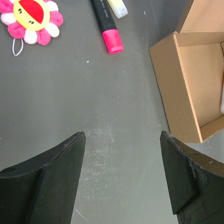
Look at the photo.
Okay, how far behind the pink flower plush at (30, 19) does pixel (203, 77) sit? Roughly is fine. 19 cm.
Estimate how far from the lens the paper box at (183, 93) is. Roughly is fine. 29 cm.
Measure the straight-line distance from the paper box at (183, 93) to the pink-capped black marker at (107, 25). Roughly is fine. 16 cm.
